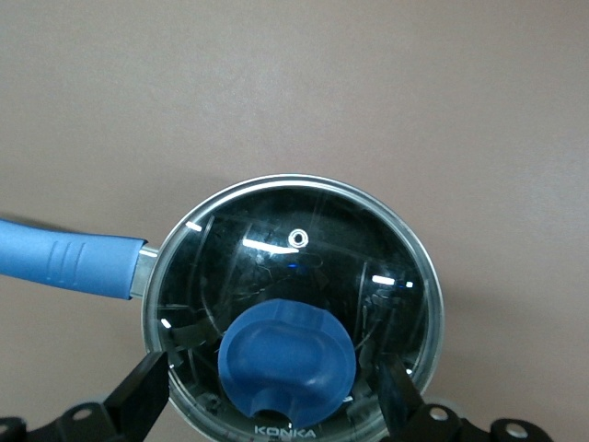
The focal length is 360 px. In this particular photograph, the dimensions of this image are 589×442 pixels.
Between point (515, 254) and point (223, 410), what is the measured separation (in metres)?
0.247

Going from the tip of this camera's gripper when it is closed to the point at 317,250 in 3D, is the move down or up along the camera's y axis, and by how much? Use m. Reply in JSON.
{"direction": "up", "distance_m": 0.048}

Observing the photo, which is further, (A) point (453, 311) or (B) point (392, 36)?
(A) point (453, 311)

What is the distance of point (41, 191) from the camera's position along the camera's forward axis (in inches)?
11.09

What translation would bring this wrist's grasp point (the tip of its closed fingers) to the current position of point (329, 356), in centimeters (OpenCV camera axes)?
(2.4, -0.5, -0.9)

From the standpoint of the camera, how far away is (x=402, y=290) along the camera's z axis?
0.664 ft

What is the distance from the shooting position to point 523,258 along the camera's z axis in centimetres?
28.5

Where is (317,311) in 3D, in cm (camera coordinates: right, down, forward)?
(0.9, 4.0, 16.4)

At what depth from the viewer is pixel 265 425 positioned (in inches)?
6.21

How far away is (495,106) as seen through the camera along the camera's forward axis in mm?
272

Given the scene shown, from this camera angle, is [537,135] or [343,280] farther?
[537,135]

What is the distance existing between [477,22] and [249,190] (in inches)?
8.66

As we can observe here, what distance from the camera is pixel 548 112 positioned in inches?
10.70

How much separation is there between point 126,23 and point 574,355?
1.459 ft

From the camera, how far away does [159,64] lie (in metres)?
0.270

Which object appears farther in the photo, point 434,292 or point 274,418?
point 434,292

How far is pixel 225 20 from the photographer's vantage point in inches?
10.48

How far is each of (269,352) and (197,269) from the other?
0.240 feet

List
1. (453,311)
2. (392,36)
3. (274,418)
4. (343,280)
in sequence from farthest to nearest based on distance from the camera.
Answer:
1. (453,311)
2. (392,36)
3. (343,280)
4. (274,418)

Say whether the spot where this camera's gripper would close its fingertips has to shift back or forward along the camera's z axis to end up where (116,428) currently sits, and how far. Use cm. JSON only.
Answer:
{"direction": "back", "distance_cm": 6.7}

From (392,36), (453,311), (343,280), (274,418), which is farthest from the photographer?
(453,311)

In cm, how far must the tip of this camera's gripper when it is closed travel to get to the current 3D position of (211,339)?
5.7

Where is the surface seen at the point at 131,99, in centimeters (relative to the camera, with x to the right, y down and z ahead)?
(-12.8, -9.7, 27.4)

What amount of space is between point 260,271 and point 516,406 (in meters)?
0.263

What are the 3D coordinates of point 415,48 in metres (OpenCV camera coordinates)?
(0.089, -0.133, 0.267)

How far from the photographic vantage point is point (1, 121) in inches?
10.85

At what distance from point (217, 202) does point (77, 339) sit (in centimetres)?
20.3
